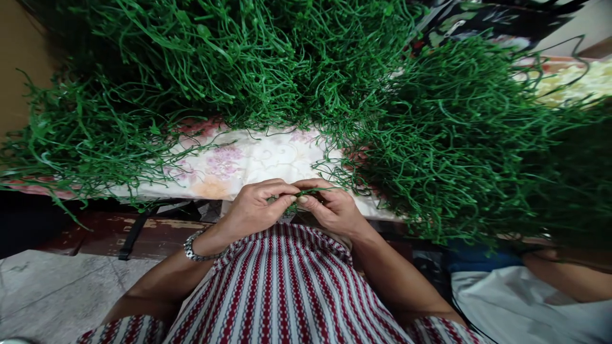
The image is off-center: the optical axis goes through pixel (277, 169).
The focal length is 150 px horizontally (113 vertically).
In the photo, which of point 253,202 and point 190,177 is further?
point 190,177

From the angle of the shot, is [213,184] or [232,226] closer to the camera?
[232,226]

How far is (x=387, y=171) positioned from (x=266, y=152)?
0.712 ft

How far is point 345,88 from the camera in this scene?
10.63 inches

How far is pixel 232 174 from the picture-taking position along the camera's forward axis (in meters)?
0.288

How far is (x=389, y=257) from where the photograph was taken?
0.202 m

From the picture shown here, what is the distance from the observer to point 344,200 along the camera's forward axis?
18.7cm

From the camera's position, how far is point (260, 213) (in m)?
0.164

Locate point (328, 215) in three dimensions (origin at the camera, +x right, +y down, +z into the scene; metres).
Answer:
(0.063, 0.076, 0.188)

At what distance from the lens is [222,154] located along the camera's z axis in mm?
303

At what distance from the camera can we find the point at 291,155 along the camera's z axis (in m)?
0.303

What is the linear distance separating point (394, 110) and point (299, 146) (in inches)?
8.52

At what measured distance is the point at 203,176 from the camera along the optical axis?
0.285 metres

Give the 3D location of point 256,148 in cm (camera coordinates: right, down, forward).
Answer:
(-4.4, -5.5, 30.7)

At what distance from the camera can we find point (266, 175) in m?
0.286

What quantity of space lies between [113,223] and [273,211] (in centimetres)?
69.4

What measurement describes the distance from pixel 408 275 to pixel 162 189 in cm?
42.3

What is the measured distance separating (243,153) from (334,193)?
7.85 inches

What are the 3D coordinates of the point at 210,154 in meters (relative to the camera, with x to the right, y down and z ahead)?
(-0.135, -0.040, 0.302)

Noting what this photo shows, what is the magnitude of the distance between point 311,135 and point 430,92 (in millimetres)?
212
